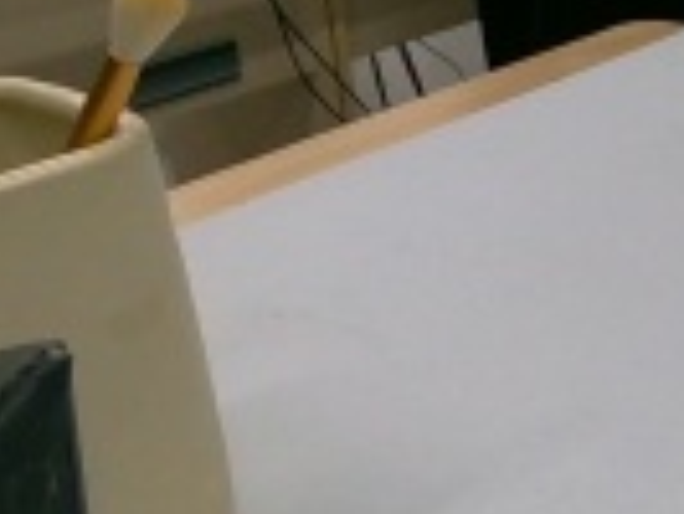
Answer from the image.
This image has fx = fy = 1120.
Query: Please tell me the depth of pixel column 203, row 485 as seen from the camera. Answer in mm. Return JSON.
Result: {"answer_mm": 260}
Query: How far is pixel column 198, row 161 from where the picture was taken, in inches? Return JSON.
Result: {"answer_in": 69.6}
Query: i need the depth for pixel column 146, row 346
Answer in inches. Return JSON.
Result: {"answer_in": 9.5}
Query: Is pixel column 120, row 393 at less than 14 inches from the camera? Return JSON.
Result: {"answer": true}
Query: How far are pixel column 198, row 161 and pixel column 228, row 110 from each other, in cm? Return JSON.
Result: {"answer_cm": 9.5}
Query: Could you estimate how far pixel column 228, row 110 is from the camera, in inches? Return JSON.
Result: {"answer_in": 68.6}
